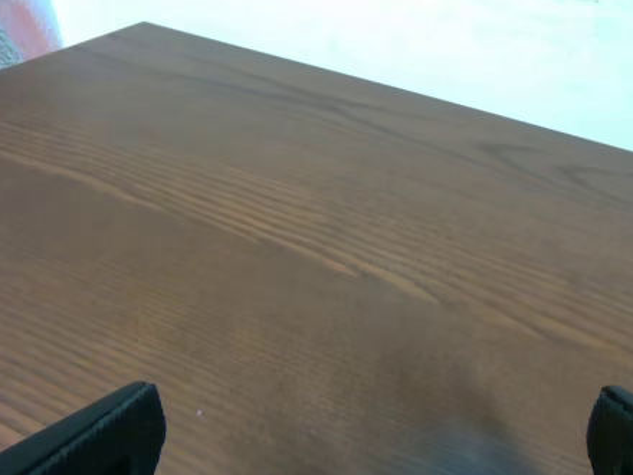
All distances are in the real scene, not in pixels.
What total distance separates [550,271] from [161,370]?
0.940 ft

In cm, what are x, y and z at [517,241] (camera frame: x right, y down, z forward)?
(17.0, 0.3, 37.8)

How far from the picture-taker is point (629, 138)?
54.5cm

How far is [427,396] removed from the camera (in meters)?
0.264

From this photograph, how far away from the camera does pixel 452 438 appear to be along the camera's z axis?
0.245 m

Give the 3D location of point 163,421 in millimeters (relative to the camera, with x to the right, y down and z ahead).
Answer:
(-32, 39, 104)

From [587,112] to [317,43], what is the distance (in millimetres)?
366

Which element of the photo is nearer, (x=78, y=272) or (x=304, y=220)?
(x=78, y=272)

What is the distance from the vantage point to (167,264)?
0.334 metres

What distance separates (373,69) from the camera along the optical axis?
0.632 metres

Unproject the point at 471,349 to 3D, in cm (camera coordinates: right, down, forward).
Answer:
(10.0, 7.2, 29.1)

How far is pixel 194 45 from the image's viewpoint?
658mm

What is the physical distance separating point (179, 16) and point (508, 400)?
2.230ft

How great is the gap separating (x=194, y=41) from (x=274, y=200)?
1.274 ft

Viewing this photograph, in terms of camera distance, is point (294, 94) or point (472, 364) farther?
point (294, 94)

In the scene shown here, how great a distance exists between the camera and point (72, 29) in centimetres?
78.8

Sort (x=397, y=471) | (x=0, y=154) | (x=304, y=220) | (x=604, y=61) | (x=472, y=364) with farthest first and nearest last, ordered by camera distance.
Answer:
(x=604, y=61) → (x=0, y=154) → (x=304, y=220) → (x=472, y=364) → (x=397, y=471)

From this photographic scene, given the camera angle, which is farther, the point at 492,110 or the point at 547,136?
the point at 492,110

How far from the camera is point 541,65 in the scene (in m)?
0.543

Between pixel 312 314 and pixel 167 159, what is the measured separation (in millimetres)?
220

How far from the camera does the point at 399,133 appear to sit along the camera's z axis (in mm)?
511

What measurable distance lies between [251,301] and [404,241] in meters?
0.132

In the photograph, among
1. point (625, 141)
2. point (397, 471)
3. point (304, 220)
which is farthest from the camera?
point (625, 141)
